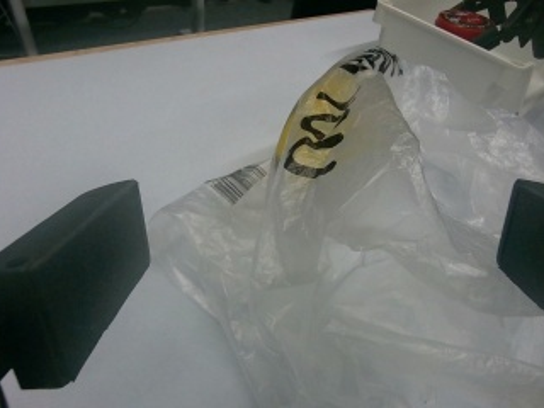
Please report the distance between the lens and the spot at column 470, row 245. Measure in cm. 13cm
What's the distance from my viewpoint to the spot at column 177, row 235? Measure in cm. 22cm
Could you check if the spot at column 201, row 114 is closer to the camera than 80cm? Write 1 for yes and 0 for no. 1
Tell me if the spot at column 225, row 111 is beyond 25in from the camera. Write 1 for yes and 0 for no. 0
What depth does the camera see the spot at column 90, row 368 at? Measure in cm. 18cm
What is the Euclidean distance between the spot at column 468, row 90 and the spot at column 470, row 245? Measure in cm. 34cm
